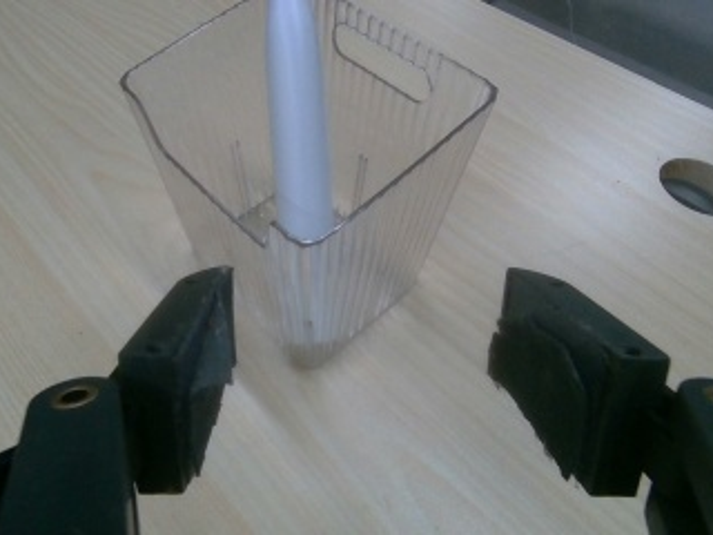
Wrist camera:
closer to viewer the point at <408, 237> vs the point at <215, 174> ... point at <408, 237>
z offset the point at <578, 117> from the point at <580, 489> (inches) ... 5.6
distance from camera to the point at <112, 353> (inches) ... 8.8
